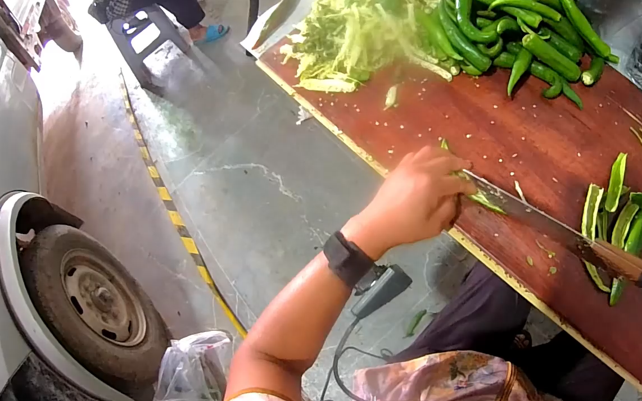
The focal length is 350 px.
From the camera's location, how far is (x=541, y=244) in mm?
339

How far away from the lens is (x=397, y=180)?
35.3 centimetres

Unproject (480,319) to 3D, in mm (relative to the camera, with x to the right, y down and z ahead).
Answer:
(219, 177, 437)

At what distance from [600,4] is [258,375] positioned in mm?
672

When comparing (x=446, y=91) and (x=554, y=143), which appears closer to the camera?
(x=554, y=143)

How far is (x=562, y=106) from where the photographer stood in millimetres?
388

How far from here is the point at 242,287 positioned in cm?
115.9

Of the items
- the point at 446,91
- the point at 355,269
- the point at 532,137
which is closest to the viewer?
the point at 355,269

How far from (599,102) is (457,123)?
23.6 cm

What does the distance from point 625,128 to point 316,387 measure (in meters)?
1.058

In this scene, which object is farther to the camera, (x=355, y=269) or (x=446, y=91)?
(x=446, y=91)

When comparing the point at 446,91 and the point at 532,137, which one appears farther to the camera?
the point at 446,91

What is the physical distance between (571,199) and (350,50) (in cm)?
37.1

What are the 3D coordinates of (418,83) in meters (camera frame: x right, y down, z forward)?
(0.132, -0.166, 0.452)

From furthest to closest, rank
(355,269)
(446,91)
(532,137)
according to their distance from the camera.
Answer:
(446,91) > (532,137) > (355,269)

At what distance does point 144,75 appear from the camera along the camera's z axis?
5.721 feet

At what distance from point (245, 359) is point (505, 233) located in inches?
12.68

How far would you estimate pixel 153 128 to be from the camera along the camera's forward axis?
1564 millimetres

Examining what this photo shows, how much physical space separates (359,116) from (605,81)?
0.403 metres

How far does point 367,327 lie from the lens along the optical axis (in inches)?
41.61

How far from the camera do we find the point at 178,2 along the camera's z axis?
1.698 metres

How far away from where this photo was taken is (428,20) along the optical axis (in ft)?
1.514

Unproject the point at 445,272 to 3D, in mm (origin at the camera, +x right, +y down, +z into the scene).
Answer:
(389, 236, 1039)
